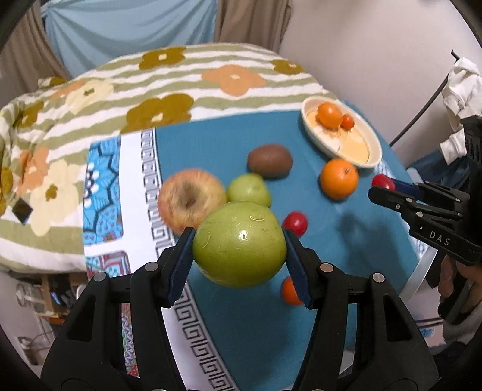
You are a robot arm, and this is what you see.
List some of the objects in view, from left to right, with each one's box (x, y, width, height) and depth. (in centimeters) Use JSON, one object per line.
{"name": "red yellow apple", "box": [158, 169, 69, 67], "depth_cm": 16.9}
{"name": "small orange tomato", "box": [281, 277, 23, 29], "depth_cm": 16.7}
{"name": "cream bowl", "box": [301, 96, 81, 72], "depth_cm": 35.3}
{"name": "orange fruit", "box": [317, 102, 26, 27], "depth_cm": 31.9}
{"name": "orange fruit", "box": [319, 158, 40, 42], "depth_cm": 23.1}
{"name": "small orange tomato", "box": [341, 114, 14, 16], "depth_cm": 34.5}

